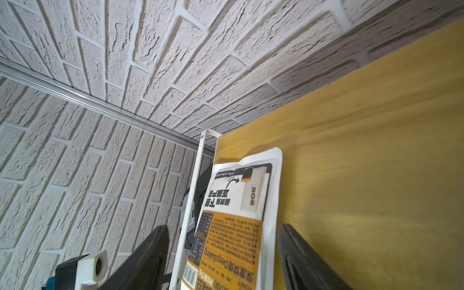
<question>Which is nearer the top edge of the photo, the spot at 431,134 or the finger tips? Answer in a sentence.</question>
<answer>The spot at 431,134 is nearer the top of the photo than the finger tips.</answer>
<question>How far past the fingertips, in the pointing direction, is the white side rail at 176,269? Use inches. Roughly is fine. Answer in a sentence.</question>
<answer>In the pointing direction, the distance still to close between the jaws and the white side rail at 176,269 is 1 inch.</answer>
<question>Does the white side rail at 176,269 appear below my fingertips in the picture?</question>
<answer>Yes.</answer>
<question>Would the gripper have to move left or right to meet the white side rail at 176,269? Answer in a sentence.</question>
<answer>The lateral correction needed for the white side rail at 176,269 is to the left.</answer>
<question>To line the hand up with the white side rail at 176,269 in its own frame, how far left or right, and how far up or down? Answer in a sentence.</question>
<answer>To center the white side rail at 176,269 on the tool axis, the gripper moves 4.7 cm to the left and 8.3 cm down.</answer>
